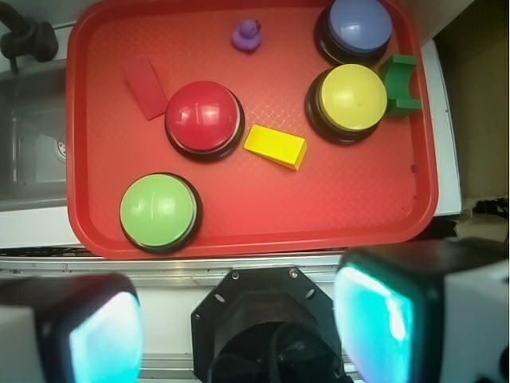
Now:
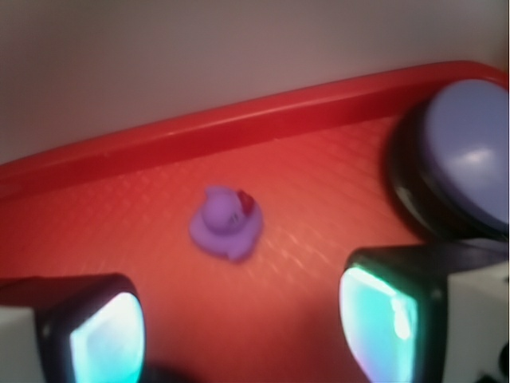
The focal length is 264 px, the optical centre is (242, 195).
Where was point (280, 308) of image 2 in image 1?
[264, 74]
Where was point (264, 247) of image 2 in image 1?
[261, 51]
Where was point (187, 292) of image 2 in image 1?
[226, 63]
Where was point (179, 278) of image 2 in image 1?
[223, 58]
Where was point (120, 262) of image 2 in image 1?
[196, 48]
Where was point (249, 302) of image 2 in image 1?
[252, 70]
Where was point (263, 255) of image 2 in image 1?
[260, 54]
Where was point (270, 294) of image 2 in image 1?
[261, 69]
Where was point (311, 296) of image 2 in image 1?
[277, 71]
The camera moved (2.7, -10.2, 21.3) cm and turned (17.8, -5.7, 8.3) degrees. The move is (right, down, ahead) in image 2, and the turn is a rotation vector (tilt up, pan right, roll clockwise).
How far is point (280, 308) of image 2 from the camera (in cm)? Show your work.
In image 1: (264, 74)
Lens distortion: small
Without the rotation = (264, 74) rotated by (-17.8, 5.7, -8.3) degrees = (277, 159)
Disparity in y = 159 - 308 = -149 px
Pixels from centre = 159 - 195 = -36 px
Depth = (focal length * move down - pixels from centre * move ahead) / disparity = (264 * (-10.2) - (-36) * 21.3) / (-149) = (-2692.8 - (-766.8)) / (-149) = -1926 / (-149) = 12.9 cm
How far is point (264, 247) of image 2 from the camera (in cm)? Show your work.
In image 1: (261, 51)
Lens distortion: small
Without the rotation = (261, 51) rotated by (-17.8, 5.7, -8.3) degrees = (271, 141)
Disparity in y = 141 - 247 = -106 px
Pixels from centre = 141 - 195 = -54 px
Depth = (focal length * move down - pixels from centre * move ahead) / disparity = (264 * (-10.2) - (-54) * 21.3) / (-106) = (-2692.8 - (-1150.2)) / (-106) = -1542.6 / (-106) = 14.6 cm
